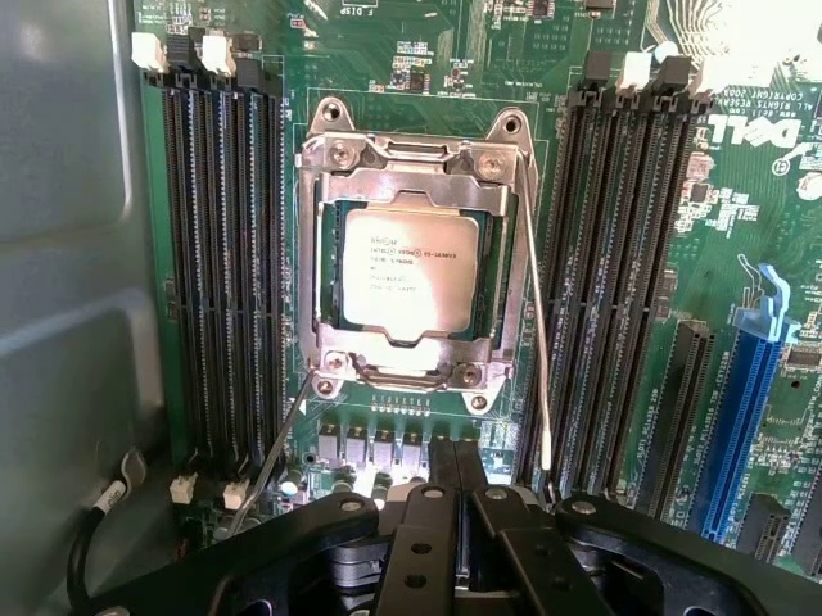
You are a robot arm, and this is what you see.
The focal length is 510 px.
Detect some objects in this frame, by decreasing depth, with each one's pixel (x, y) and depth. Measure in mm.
black RAM slot: [682, 386]; 163 mm
metal CPU socket: [407, 275]; 162 mm
silver CPU processor: [412, 265]; 161 mm
black PCIe slot: [175, 116]; 157 mm
black PCIe slot: [230, 111]; 156 mm
black cable: [77, 581]; 154 mm
green motherboard: [744, 180]; 153 mm
blue PCIe slot: [764, 331]; 152 mm
black PCIe slot: [668, 180]; 151 mm

